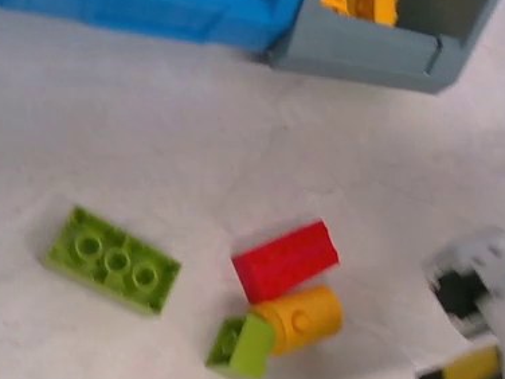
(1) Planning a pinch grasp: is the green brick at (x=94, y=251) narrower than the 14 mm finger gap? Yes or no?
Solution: no
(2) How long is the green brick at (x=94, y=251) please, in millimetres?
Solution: about 62 mm
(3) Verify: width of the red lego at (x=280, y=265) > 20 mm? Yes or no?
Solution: yes
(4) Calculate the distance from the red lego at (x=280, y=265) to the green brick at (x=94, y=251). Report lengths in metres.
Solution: about 0.111 m
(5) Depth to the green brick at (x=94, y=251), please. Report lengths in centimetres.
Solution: about 26.8 cm
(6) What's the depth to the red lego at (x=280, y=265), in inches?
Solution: about 12.6 in
